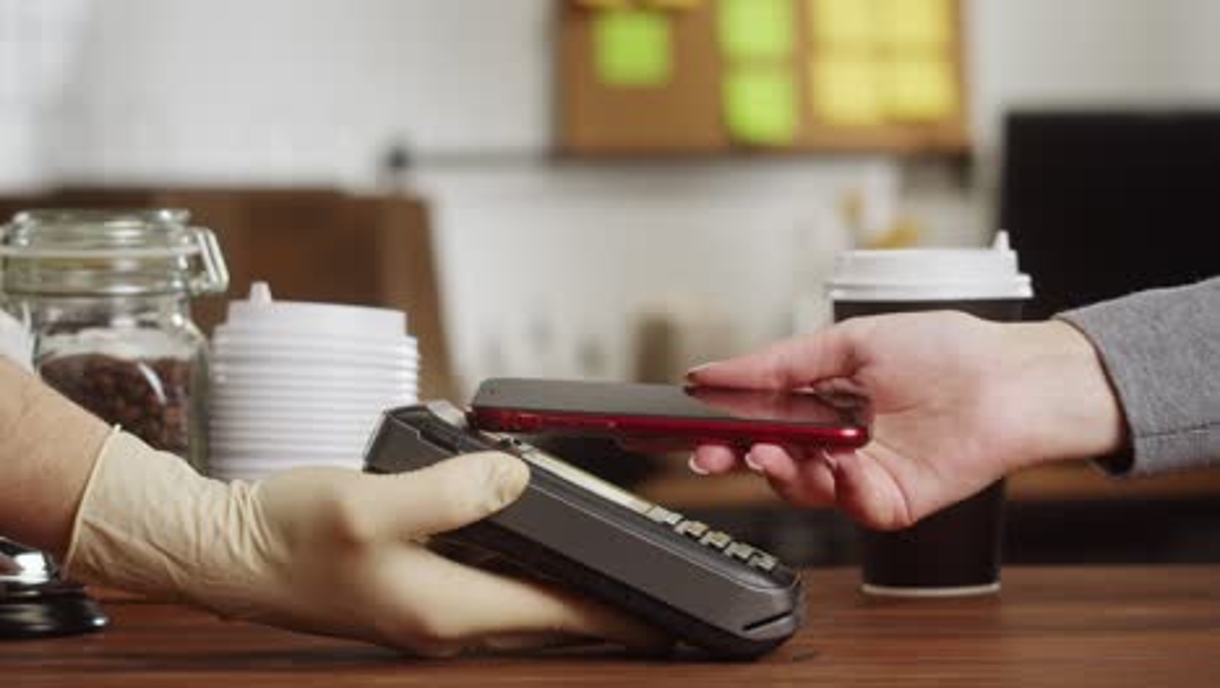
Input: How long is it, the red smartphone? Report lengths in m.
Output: 0.14
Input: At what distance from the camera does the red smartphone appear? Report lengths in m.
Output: 1.35
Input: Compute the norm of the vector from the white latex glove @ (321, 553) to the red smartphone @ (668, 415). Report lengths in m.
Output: 0.14
